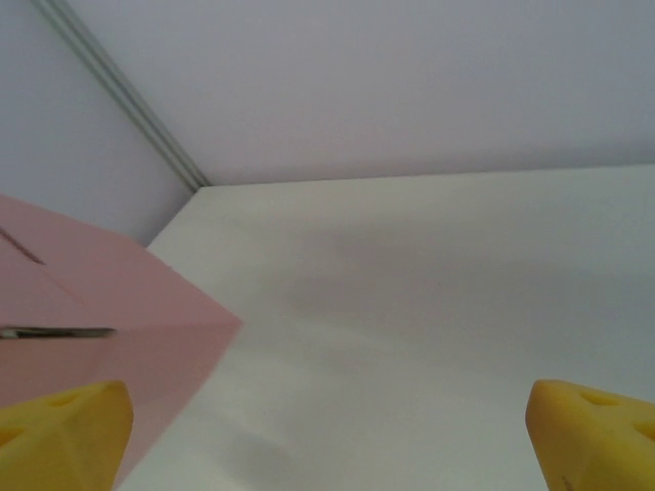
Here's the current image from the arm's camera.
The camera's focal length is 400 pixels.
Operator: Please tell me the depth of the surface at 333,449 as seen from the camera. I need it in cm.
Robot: 33.0 centimetres
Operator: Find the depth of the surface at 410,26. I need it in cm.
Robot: 41.2 centimetres
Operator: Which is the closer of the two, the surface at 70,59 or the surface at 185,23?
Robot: the surface at 185,23
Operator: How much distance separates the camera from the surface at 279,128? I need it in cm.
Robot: 63.5 centimetres
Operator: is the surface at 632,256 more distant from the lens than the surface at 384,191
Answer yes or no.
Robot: no
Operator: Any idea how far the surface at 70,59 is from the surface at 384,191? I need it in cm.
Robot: 59.5 centimetres
